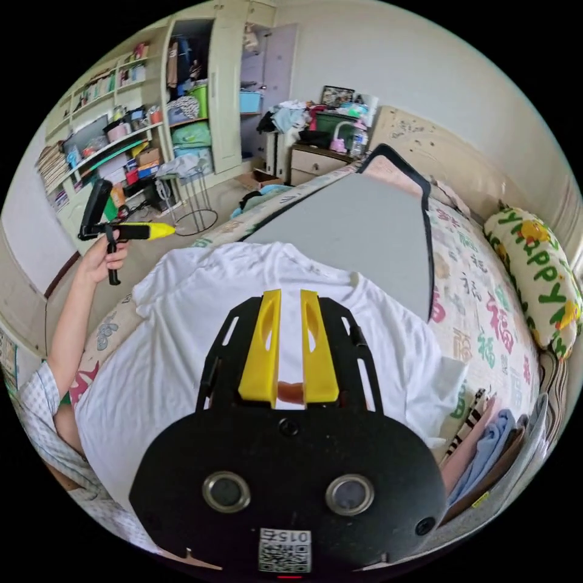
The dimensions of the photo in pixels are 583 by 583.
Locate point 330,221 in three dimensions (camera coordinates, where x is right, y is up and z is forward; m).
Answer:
(0.122, 0.234, 0.504)

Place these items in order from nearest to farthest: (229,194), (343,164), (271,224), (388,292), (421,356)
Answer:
(421,356) < (388,292) < (271,224) < (343,164) < (229,194)

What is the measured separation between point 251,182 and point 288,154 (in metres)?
0.481

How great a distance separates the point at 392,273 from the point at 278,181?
1.638 metres

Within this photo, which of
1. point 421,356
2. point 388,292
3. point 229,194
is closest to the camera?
point 421,356

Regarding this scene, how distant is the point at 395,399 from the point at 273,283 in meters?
0.313

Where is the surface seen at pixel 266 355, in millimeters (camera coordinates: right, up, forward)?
(-11, -26, 73)

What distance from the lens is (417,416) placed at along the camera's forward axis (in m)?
0.214

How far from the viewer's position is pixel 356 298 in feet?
1.096

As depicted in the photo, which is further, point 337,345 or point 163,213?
point 163,213

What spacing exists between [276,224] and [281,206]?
143 mm

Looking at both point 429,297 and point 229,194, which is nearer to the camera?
point 429,297

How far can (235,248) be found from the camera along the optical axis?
38.3 centimetres

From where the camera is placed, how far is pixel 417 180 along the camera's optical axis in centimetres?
87.0

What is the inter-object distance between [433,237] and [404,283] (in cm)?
45.8

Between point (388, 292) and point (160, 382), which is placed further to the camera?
point (388, 292)

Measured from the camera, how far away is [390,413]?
21.4cm

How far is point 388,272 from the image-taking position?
0.395 metres

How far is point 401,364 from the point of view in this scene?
0.859 ft

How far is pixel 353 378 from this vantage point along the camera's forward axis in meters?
0.063

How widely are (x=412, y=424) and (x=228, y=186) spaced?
97.23 inches

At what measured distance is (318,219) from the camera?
50.6 cm

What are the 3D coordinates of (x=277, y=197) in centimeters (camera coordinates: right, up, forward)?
(-5.9, 40.6, 63.9)
